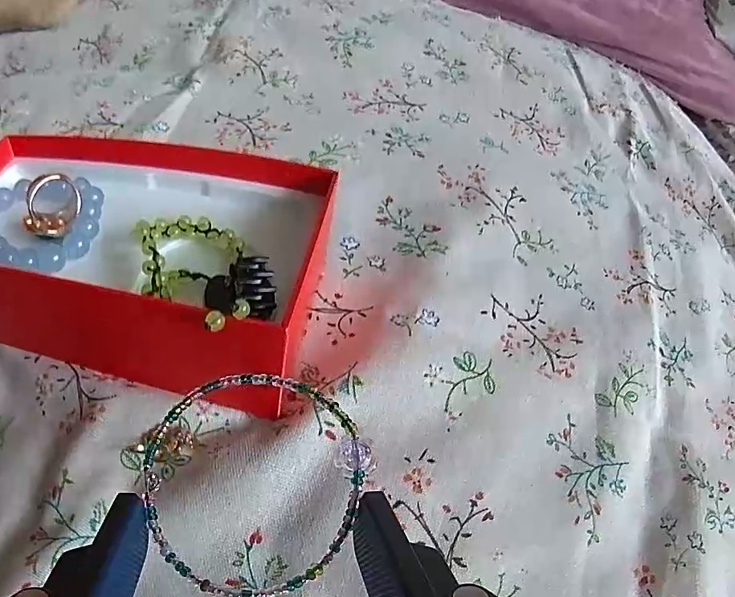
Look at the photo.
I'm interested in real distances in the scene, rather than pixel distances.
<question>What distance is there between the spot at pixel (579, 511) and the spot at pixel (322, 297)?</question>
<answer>roughly 0.153m</answer>
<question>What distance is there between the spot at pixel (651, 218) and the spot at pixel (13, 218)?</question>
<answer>roughly 0.397m</answer>
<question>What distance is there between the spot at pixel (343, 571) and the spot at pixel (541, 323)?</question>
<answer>roughly 0.157m</answer>
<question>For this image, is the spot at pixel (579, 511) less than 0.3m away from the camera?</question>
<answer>yes</answer>
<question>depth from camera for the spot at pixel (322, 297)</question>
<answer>roughly 0.237m</answer>
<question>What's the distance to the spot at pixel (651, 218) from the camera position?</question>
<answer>roughly 0.321m</answer>
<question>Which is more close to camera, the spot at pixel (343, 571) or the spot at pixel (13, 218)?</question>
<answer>the spot at pixel (343, 571)</answer>
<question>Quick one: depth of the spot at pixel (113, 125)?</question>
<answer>roughly 0.297m</answer>
